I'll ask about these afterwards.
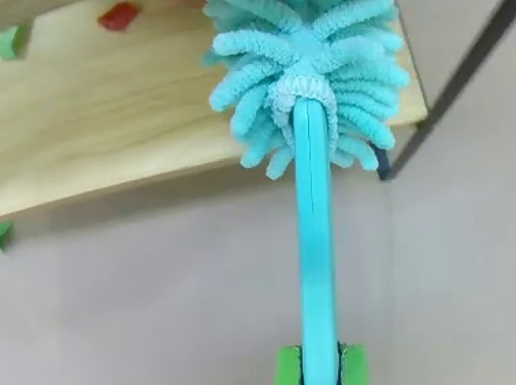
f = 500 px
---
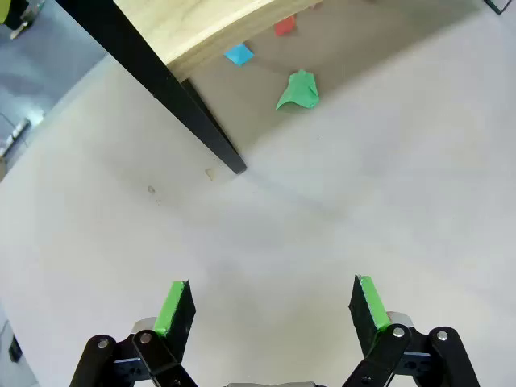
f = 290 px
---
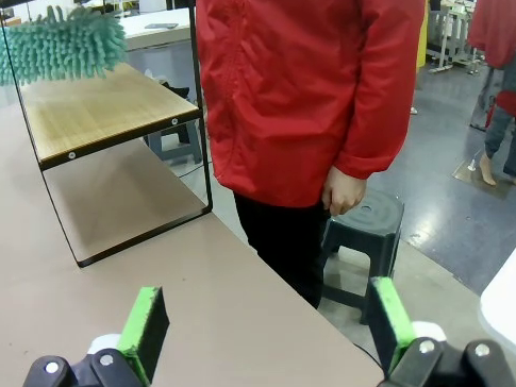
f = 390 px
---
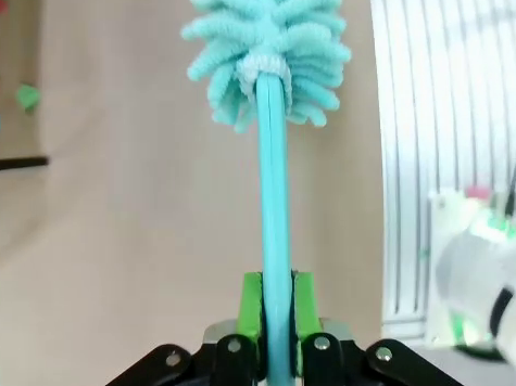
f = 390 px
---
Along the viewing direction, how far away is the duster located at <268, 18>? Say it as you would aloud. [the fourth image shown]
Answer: Thirteen centimetres
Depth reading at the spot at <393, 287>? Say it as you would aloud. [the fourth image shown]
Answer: Fifty-five centimetres
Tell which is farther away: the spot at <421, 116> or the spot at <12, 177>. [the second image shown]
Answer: The spot at <12, 177>
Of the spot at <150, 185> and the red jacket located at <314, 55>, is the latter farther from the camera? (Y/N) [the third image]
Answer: N
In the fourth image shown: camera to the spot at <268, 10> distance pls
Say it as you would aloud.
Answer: Thirteen centimetres
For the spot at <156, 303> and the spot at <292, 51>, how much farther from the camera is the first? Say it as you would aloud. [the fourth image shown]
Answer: Thirty-one centimetres
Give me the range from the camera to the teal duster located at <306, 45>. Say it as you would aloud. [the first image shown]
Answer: Fourteen centimetres
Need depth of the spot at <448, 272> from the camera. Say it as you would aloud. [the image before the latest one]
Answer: One hundred fifty-eight centimetres
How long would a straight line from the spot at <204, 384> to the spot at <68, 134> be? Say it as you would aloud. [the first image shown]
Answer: Twenty-four centimetres
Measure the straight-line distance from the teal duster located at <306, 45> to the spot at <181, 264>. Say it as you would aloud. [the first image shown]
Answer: Thirty-two centimetres
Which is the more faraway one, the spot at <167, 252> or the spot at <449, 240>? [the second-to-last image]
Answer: The spot at <449, 240>
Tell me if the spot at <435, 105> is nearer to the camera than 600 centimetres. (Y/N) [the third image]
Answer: Y
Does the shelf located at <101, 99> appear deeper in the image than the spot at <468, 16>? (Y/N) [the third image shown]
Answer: N
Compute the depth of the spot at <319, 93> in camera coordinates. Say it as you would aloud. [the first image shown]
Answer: Thirteen centimetres
